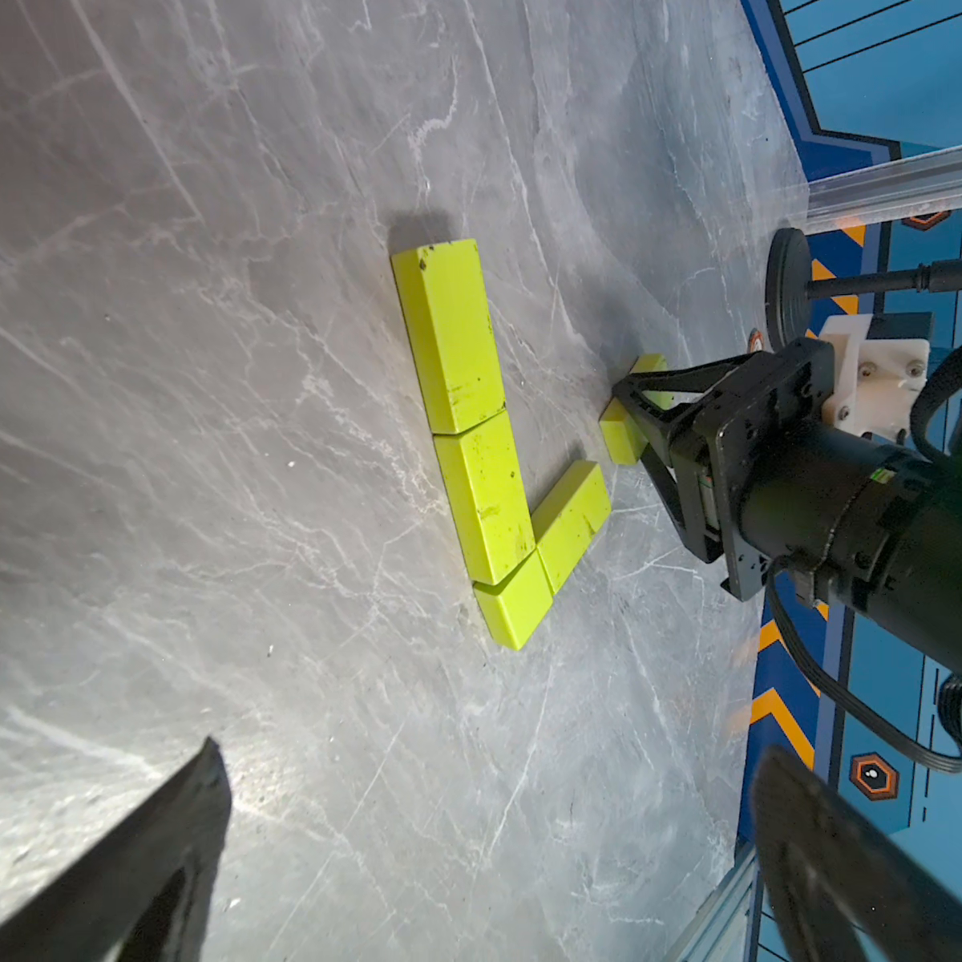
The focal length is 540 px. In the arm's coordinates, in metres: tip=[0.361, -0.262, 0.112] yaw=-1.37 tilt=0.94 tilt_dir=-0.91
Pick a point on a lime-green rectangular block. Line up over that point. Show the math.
Lime-green rectangular block: at (574, 509)
Where the gripper would land: (243, 640)
Offset right in the picture ≈ 0.151 m
Offset up in the picture ≈ 0.017 m
Picture right, in the arm's axes = (cos(yaw), sin(yaw)) = (cos(-1.37), sin(-1.37)) = (0.199, -0.980)
Picture up, in the arm's axes = (-sin(yaw), cos(yaw)) = (0.980, 0.199)
Move = offset right * picture right + offset up * picture up = 0.151 * (0.199, -0.980) + 0.017 * (0.980, 0.199) = (0.047, -0.145) m
New position = tip + move = (0.361, -0.262) + (0.047, -0.145) = (0.408, -0.407) m
Distance to move = sqrt(0.047^2 + (-0.145)^2) = 0.152 m
Lined up before the move (within 0.02 m)? 0.152 >= 0.02, so no
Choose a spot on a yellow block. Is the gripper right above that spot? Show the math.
Yellow block: at (441, 285)
Where the gripper would land: (243, 640)
Offset right in the picture ≈ 0.064 m
Offset up in the picture ≈ 0.100 m
Picture right, in the arm's axes = (cos(yaw), sin(yaw)) = (cos(-1.37), sin(-1.37)) = (0.199, -0.980)
Picture up, in the arm's axes = (-sin(yaw), cos(yaw)) = (0.980, 0.199)
Move = offset right * picture right + offset up * picture up = 0.064 * (0.199, -0.980) + 0.100 * (0.980, 0.199) = (0.111, -0.043) m
New position = tip + move = (0.361, -0.262) + (0.111, -0.043) = (0.472, -0.305) m
Distance to move = sqrt(0.111^2 + (-0.043)^2) = 0.119 m
Lined up (within 0.02 m)? 0.119 >= 0.02, so no
